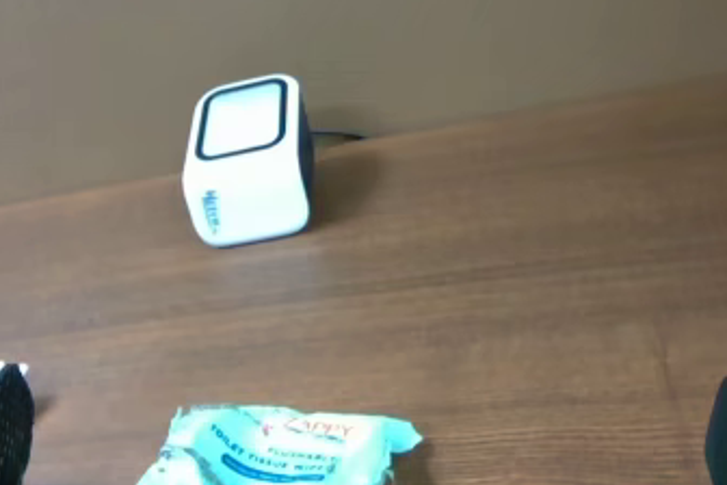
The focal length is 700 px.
Question: Would turning the camera to the right make the scanner drift toward the edge of the frame?
Answer: yes

Question: Moving at the same steady speed straight from the camera, which could the gripper reach last, the scanner or the tissue pack?
Answer: the scanner

Question: If arms enter from the left and right edges of the photo and the nearer arm always does the grasp, should the left arm take the scanner?
Answer: yes

Question: If something moved straight from the lens to each object at the same pace, which trip, to the tissue pack or the scanner, would be slower?
Answer: the scanner

Question: Would pushing the tissue pack toward the gripper mean moving it leftward in the camera's view?
Answer: no

Question: If you had to nudge the tissue pack out of the gripper's reach, which direction, right or left, in the camera frame would you nudge it?
Answer: left

